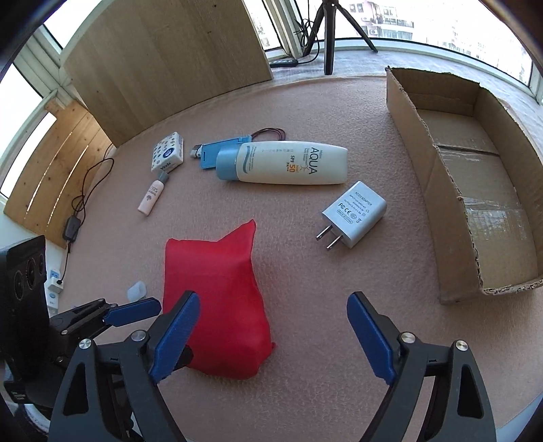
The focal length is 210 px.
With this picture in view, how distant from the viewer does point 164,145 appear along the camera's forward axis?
299 millimetres

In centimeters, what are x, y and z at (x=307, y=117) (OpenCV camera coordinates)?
(4.8, -16.1, 25.1)

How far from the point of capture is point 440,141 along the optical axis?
17.0 centimetres

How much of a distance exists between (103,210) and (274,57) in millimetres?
545

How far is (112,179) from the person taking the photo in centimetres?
41.0

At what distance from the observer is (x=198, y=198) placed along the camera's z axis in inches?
9.95

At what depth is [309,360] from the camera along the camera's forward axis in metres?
0.144

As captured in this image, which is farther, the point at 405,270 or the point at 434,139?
the point at 434,139

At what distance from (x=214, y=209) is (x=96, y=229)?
0.341 metres

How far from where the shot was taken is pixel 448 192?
104 mm

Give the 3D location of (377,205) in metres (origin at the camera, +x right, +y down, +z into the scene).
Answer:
(0.084, -0.024, 0.153)

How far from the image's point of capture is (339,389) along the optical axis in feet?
0.412

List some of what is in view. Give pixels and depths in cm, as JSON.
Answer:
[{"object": "white AQUA sunscreen bottle", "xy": [285, 163], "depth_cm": 19.7}, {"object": "grey charger", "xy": [353, 217], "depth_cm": 15.5}, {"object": "empty cardboard box", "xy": [441, 190], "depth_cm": 11.6}, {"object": "pouch", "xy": [213, 306], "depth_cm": 13.8}]

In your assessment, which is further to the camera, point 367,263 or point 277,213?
point 277,213

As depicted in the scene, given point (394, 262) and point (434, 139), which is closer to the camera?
point (394, 262)

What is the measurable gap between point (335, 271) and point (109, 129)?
0.731 m

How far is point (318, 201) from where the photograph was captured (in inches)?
7.73

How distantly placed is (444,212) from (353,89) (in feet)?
0.828
